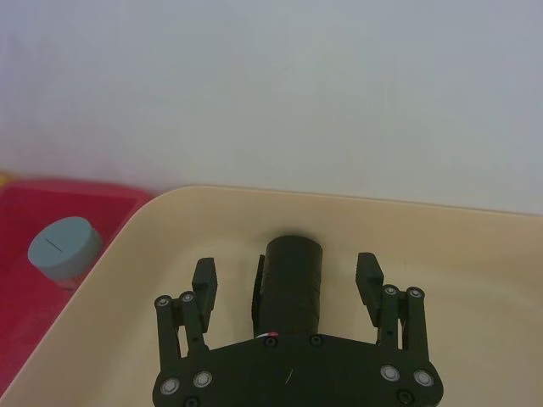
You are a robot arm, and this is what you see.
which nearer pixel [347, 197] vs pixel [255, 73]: Pixel [255, 73].
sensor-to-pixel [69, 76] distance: 26 centimeters.
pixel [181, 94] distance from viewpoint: 25 centimeters.
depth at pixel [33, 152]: 34 centimeters.
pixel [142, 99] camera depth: 26 centimeters.
